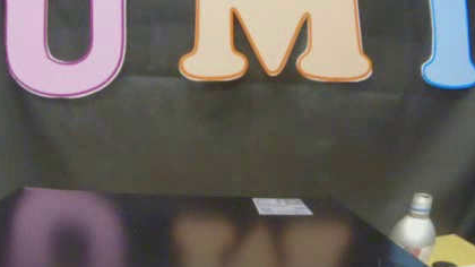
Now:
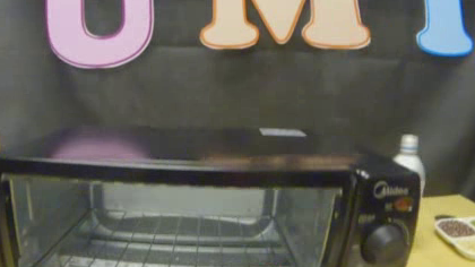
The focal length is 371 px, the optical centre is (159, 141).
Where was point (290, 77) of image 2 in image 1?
[279, 113]
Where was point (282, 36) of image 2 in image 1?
[273, 67]
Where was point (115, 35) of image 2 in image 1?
[82, 60]
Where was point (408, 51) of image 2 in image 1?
[411, 84]
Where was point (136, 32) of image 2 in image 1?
[105, 57]
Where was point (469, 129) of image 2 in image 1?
[470, 166]
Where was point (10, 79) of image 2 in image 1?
out of view
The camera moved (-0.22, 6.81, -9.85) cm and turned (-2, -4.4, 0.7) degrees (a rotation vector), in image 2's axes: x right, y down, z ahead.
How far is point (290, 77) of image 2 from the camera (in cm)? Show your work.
In image 1: (279, 113)
Lens distortion: too large to triangulate
Estimated depth ≈ 71.7 cm
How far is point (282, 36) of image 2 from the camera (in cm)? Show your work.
In image 1: (273, 67)
Lens distortion: too large to triangulate
Estimated depth ≈ 70.5 cm
